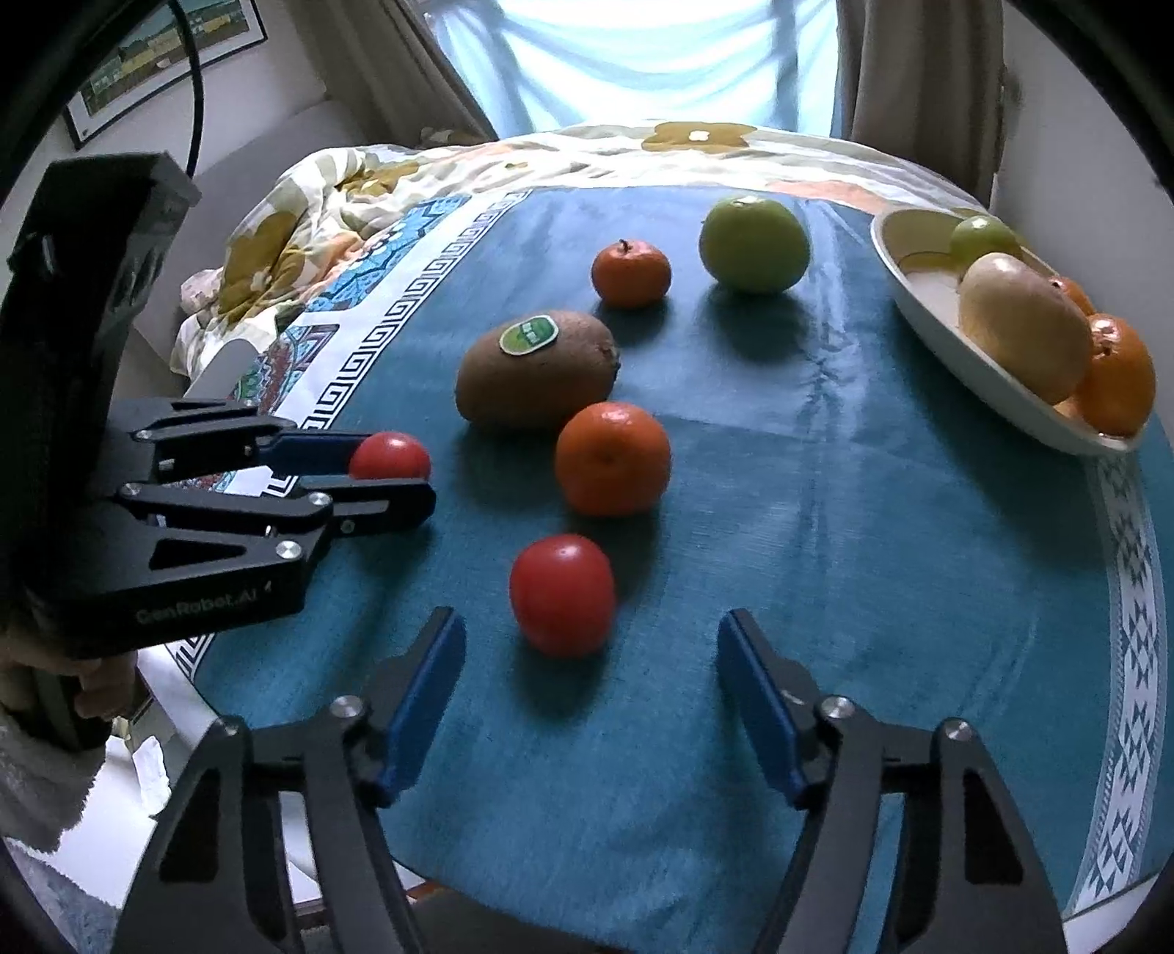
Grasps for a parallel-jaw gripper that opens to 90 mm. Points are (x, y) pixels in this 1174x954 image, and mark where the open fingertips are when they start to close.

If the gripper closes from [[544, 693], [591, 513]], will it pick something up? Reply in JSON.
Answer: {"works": false, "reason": "blocked"}

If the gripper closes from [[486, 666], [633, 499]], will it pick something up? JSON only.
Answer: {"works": false, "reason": "blocked"}

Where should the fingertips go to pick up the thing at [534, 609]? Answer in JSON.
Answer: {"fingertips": [[478, 597], [668, 597]]}

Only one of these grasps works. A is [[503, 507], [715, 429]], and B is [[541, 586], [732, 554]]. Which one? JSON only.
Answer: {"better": "A", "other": "misses"}

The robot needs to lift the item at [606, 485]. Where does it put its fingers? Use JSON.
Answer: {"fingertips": [[532, 495], [701, 459]]}

